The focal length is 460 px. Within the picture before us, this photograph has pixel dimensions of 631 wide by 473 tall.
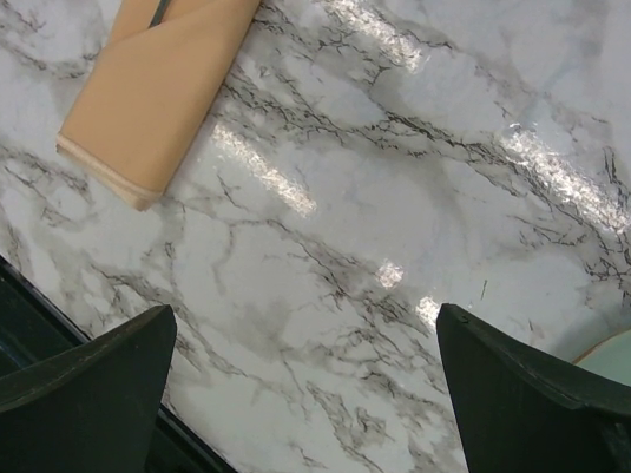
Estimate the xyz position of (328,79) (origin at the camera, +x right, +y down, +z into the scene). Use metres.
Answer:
(0.008, -0.099, 0.297)

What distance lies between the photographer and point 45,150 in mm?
378

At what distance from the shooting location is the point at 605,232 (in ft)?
0.869

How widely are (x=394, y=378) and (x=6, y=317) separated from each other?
0.363 meters

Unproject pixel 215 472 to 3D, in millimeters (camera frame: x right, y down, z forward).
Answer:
(-87, 204, 392)

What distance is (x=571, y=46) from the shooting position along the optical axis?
0.830 ft

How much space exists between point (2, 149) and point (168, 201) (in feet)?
0.536

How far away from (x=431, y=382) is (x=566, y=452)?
0.852ft

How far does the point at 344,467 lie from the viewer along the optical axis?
1.150 feet

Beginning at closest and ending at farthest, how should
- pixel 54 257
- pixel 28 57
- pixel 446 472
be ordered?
pixel 446 472 → pixel 28 57 → pixel 54 257

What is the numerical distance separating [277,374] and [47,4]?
326mm

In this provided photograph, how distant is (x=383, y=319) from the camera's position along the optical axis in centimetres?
31.7

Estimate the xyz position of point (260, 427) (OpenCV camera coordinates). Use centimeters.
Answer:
(-4.5, 15.4, 36.7)

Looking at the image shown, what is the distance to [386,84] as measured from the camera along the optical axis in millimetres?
287

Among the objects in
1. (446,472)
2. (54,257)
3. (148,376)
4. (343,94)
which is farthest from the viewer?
(54,257)

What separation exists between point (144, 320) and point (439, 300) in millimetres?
218

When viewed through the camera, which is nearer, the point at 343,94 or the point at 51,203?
the point at 343,94

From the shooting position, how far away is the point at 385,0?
27.8cm

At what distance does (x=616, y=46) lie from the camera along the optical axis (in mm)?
247

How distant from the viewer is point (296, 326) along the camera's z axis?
0.339 m

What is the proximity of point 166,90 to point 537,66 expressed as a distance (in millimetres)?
228

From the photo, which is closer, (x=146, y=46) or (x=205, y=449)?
(x=146, y=46)
